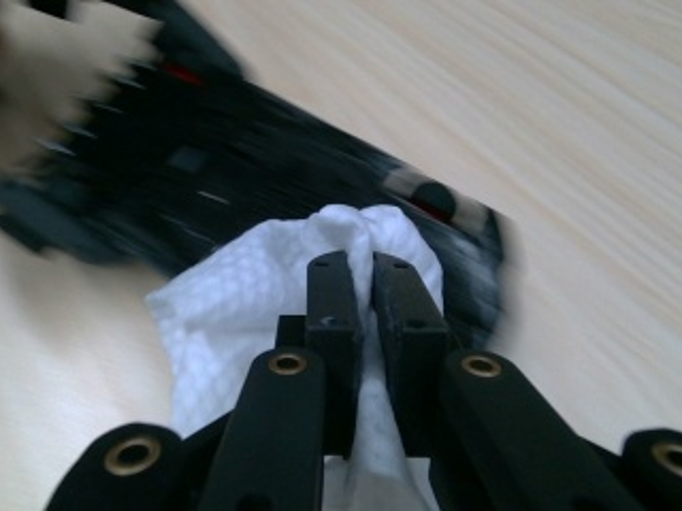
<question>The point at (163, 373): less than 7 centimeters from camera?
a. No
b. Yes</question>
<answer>a</answer>
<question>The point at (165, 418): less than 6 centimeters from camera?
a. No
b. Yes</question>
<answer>a</answer>
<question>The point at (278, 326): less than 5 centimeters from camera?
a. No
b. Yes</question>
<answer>a</answer>
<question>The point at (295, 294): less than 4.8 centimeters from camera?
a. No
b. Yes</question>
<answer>a</answer>
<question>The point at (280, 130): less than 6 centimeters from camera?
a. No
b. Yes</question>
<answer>a</answer>
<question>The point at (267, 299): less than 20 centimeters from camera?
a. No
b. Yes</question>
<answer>b</answer>
